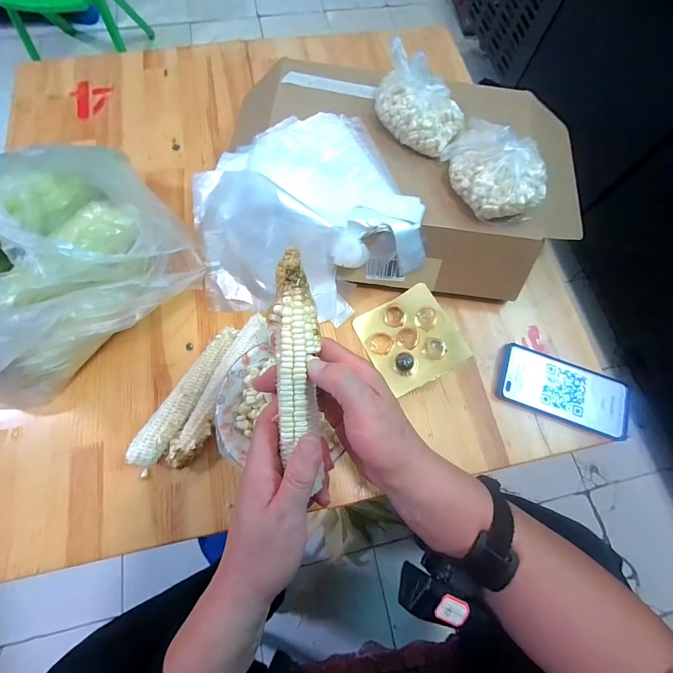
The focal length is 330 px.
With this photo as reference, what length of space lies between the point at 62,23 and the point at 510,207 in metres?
1.878

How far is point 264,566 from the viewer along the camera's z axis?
231 mm

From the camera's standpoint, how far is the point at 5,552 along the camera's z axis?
0.350m

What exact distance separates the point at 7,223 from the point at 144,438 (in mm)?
231

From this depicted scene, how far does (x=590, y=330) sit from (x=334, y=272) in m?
1.082

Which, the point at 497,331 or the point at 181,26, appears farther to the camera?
the point at 181,26

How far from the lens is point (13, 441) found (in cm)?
38.2

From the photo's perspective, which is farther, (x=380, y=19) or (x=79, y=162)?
(x=380, y=19)

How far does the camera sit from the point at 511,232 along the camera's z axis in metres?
0.396

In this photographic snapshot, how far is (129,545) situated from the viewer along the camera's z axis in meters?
0.355

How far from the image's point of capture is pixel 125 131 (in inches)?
20.82

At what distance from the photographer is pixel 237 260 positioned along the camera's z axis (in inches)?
16.36

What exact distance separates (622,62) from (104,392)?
143.0 cm

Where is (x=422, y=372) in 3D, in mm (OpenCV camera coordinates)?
(106, 45, 403)

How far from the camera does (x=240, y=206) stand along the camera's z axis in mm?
381

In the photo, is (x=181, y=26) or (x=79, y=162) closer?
(x=79, y=162)

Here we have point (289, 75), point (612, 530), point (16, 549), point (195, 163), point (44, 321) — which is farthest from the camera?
point (612, 530)

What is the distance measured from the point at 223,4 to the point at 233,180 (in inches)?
72.81

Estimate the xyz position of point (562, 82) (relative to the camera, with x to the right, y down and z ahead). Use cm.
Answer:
(73.7, -83.0, 106.8)

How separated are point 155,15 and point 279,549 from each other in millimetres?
2168

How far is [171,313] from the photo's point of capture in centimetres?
43.5

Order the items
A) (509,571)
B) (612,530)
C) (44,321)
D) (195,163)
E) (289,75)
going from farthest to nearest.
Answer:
(612,530), (195,163), (289,75), (44,321), (509,571)

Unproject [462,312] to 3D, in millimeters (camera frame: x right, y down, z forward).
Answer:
(176, -34, 456)
